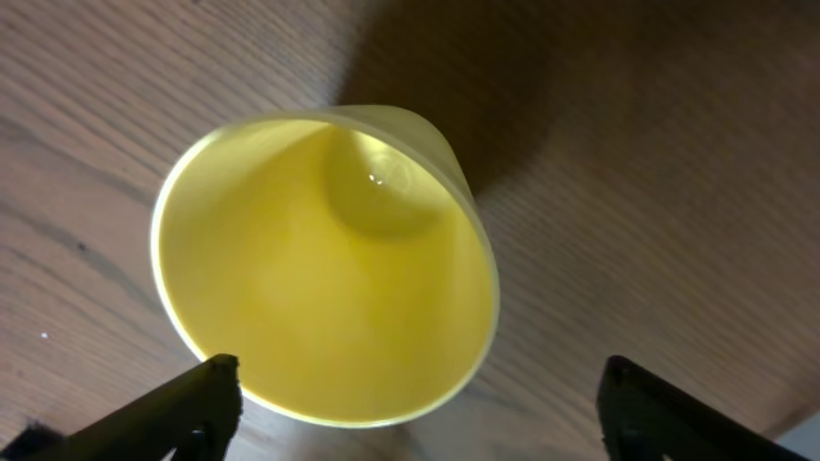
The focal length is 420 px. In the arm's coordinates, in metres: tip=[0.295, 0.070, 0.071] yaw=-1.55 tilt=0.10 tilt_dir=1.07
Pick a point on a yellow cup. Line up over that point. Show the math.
Yellow cup: at (356, 325)
Where the gripper would land: (426, 246)
Gap right in the picture ≈ -0.018 m
Gap up in the picture ≈ -0.006 m
Picture right, in the arm's axes = (cos(yaw), sin(yaw)) = (cos(-1.55), sin(-1.55)) = (0.021, -1.000)
Picture up, in the arm's axes = (-sin(yaw), cos(yaw)) = (1.000, 0.021)
Move = gap right × picture right + gap up × picture up = -0.018 × (0.021, -1.000) + (-0.006) × (1.000, 0.021) = (-0.006, 0.018) m
New position = tip + move = (0.295, 0.070) + (-0.006, 0.018) = (0.289, 0.088) m
Length of the move = √((-0.006)² + 0.018²) = 0.019 m
Lined up already (within 0.02 m)? 0.019 < 0.02, so yes
